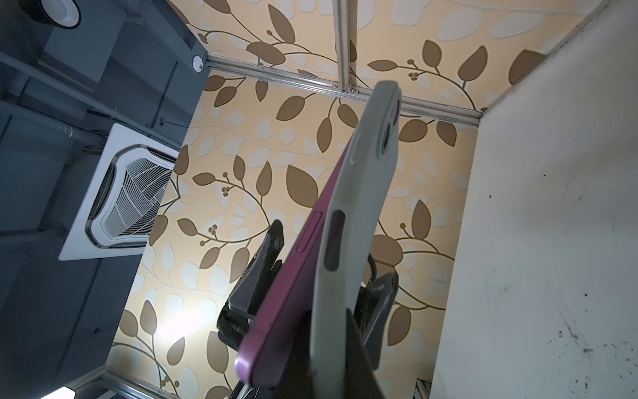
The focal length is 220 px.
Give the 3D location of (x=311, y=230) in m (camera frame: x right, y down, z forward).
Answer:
(-0.006, 0.013, 0.088)

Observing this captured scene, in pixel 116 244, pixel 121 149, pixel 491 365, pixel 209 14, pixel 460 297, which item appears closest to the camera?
pixel 491 365

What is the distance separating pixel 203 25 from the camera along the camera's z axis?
689 millimetres

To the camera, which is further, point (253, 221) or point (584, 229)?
point (253, 221)

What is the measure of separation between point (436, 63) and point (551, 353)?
1.868 feet

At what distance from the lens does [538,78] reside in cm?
43.4

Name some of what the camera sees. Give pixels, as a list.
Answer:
- phone case [359,221]

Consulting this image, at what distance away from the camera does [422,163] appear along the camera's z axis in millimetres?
712

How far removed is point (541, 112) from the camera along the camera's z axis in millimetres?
402

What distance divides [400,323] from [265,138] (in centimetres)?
69.5

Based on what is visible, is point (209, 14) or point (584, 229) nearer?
point (584, 229)

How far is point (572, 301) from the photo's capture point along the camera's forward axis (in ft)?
0.881

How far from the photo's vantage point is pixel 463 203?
0.678 metres

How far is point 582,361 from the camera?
0.242 metres

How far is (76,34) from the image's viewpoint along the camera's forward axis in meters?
1.515

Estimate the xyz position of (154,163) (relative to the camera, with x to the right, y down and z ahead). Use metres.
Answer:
(-1.535, -0.260, 1.984)

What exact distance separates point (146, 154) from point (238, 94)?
1619mm

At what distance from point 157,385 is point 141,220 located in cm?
173.9
